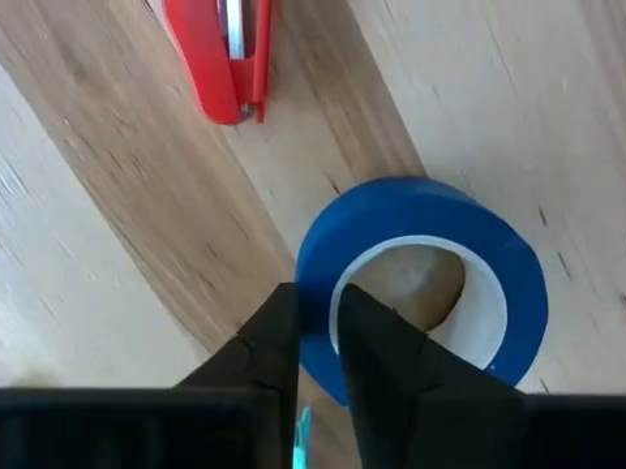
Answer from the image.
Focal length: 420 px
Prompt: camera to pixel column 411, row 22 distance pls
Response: 108 mm.

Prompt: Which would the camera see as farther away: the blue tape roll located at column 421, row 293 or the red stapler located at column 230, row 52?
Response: The blue tape roll.

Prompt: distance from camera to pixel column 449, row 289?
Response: 129 mm.

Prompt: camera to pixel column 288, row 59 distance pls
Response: 110 mm.

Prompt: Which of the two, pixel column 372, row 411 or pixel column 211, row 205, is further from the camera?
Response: Pixel column 211, row 205.

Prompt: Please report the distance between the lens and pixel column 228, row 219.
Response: 121 mm.

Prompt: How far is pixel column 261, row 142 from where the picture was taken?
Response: 115 mm.

